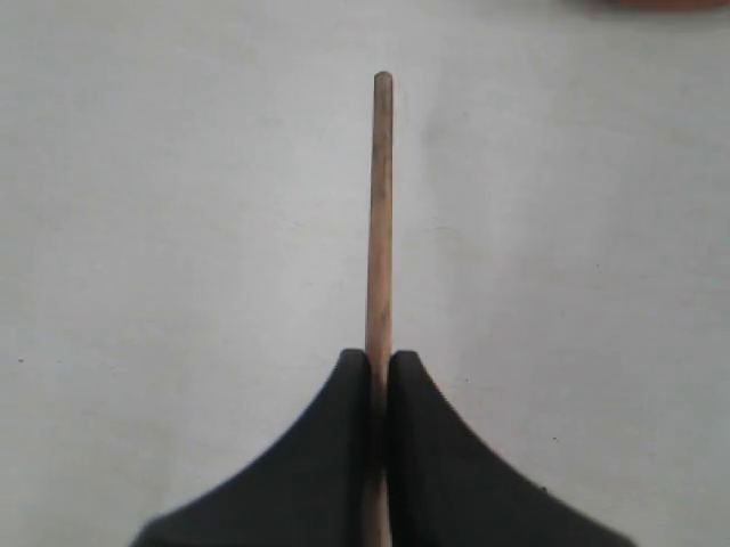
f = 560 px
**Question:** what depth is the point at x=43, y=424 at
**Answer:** 10.5 inches.

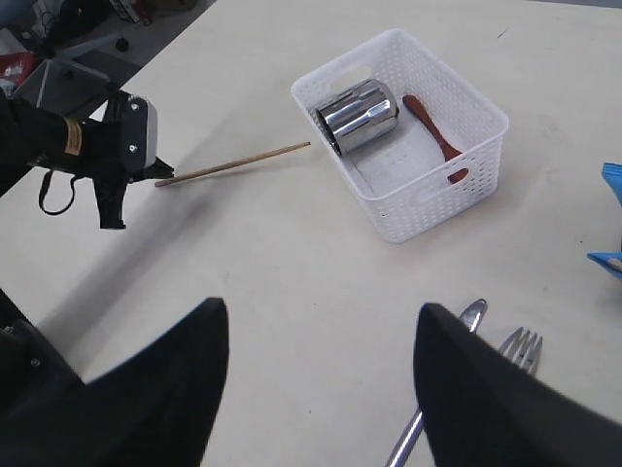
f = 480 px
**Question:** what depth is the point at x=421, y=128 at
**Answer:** 22.2 inches.

